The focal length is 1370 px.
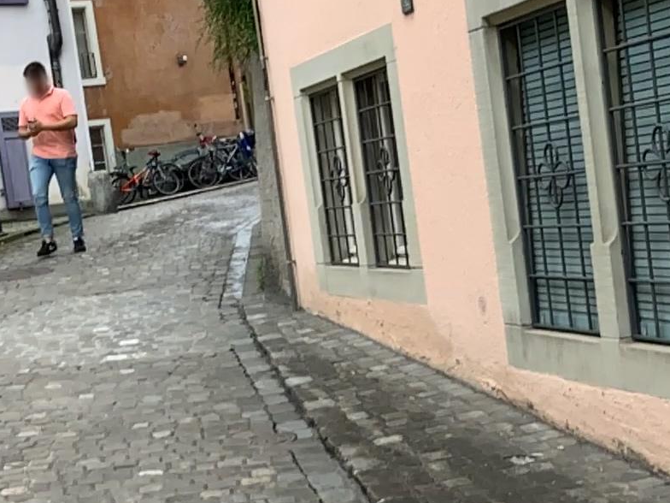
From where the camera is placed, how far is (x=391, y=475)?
466 cm

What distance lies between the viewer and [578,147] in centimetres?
448

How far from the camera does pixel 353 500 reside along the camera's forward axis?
4575 millimetres

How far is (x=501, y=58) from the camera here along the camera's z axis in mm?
4980

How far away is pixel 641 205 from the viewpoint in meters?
4.14
